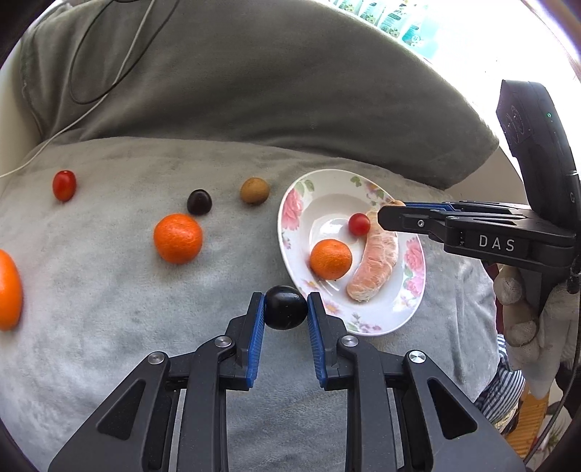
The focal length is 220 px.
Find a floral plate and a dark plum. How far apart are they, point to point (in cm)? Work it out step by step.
Floral plate: at (291, 232), depth ≈ 19.1 cm
Dark plum: at (285, 307), depth ≈ 11.1 cm
Difference across the image ≈ 4.1 cm
Depth difference = 19.1 - 11.1 = 8.0 cm
Straight-line distance = sqrt(difference across the image^2 + depth difference^2) = sqrt(4.1^2 + 8.0^2) = 9.0 cm
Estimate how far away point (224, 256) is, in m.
0.187
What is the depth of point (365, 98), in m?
0.231
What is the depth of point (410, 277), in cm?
21.8
